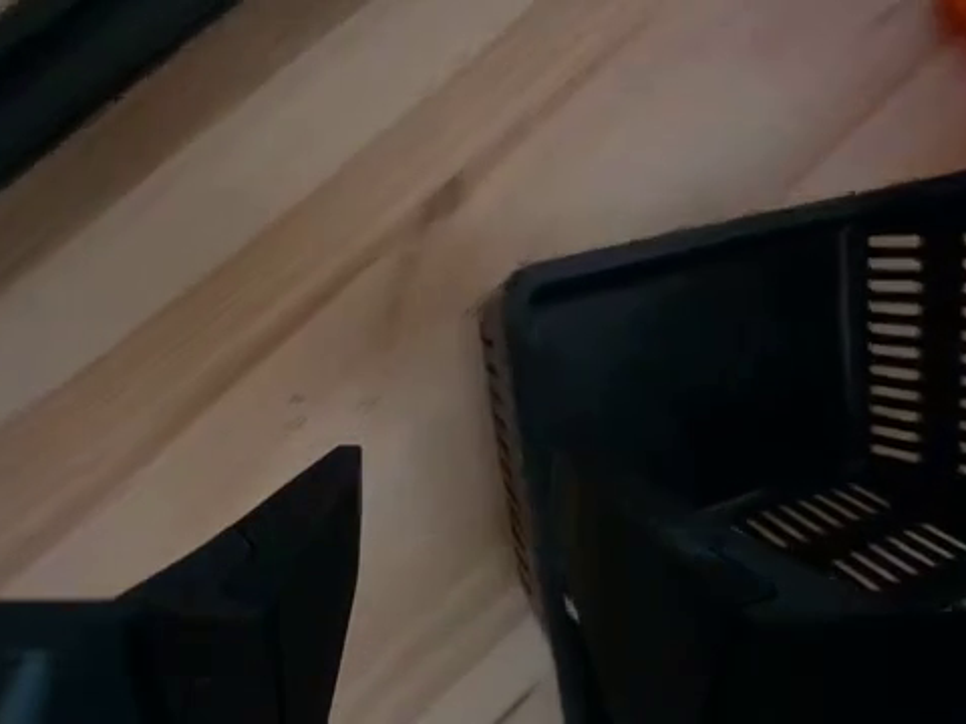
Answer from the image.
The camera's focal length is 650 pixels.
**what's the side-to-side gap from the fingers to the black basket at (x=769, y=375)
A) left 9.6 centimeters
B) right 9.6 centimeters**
B

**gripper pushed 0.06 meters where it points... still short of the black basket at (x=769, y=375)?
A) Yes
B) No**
A

